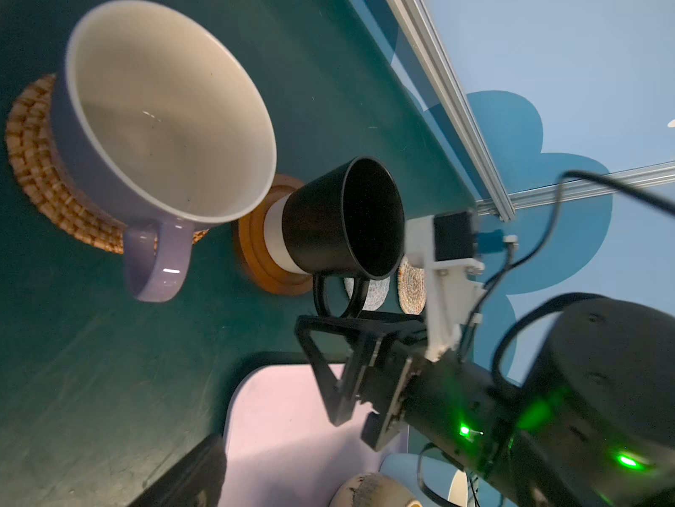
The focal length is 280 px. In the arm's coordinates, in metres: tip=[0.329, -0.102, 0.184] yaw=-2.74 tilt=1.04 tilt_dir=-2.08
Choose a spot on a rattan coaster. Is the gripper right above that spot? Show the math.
Rattan coaster: at (33, 162)
Where the gripper would land: (163, 376)
Error right in the picture ~ -0.067 m
Error up in the picture ~ 0.113 m
Picture right, in the arm's axes = (cos(yaw), sin(yaw)) = (cos(-2.74), sin(-2.74)) = (-0.920, -0.391)
Picture up, in the arm's axes = (-sin(yaw), cos(yaw)) = (0.391, -0.920)
Move = error right * picture right + error up * picture up = -0.067 * (-0.920, -0.391) + 0.113 * (0.391, -0.920) = (0.106, -0.078) m
Goal = tip + move = (0.329, -0.102) + (0.106, -0.078) = (0.435, -0.180) m
Length of the move = sqrt(0.106**2 + (-0.078)**2) = 0.132 m
Lined up (within 0.02 m)? 0.132 >= 0.02, so no
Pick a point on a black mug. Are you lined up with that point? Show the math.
Black mug: at (332, 228)
Where the gripper would land: (163, 376)
Error right in the picture ~ 0.062 m
Error up in the picture ~ 0.092 m
Picture right, in the arm's axes = (cos(yaw), sin(yaw)) = (cos(-2.74), sin(-2.74)) = (-0.920, -0.391)
Picture up, in the arm's axes = (-sin(yaw), cos(yaw)) = (0.391, -0.920)
Move = error right * picture right + error up * picture up = 0.062 * (-0.920, -0.391) + 0.092 * (0.391, -0.920) = (-0.021, -0.109) m
Goal = tip + move = (0.329, -0.102) + (-0.021, -0.109) = (0.308, -0.211) m
Length of the move = sqrt((-0.021)**2 + (-0.109)**2) = 0.111 m
Lined up (within 0.02 m)? 0.111 >= 0.02, so no
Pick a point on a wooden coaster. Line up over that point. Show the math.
Wooden coaster: at (253, 245)
Where the gripper would land: (163, 376)
Error right in the picture ~ 0.056 m
Error up in the picture ~ 0.091 m
Picture right, in the arm's axes = (cos(yaw), sin(yaw)) = (cos(-2.74), sin(-2.74)) = (-0.920, -0.391)
Picture up, in the arm's axes = (-sin(yaw), cos(yaw)) = (0.391, -0.920)
Move = error right * picture right + error up * picture up = 0.056 * (-0.920, -0.391) + 0.091 * (0.391, -0.920) = (-0.016, -0.106) m
Goal = tip + move = (0.329, -0.102) + (-0.016, -0.106) = (0.313, -0.208) m
Length of the move = sqrt((-0.016)**2 + (-0.106)**2) = 0.107 m
Already lined up (within 0.02 m)? 0.107 >= 0.02, so no
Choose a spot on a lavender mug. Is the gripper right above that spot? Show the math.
Lavender mug: at (165, 110)
Where the gripper would land: (163, 376)
Error right in the picture ~ -0.018 m
Error up in the picture ~ 0.157 m
Picture right, in the arm's axes = (cos(yaw), sin(yaw)) = (cos(-2.74), sin(-2.74)) = (-0.920, -0.391)
Picture up, in the arm's axes = (-sin(yaw), cos(yaw)) = (0.391, -0.920)
Move = error right * picture right + error up * picture up = -0.018 * (-0.920, -0.391) + 0.157 * (0.391, -0.920) = (0.078, -0.137) m
Goal = tip + move = (0.329, -0.102) + (0.078, -0.137) = (0.407, -0.239) m
Length of the move = sqrt(0.078**2 + (-0.137)**2) = 0.158 m
Lined up (within 0.02 m)? 0.158 >= 0.02, so no
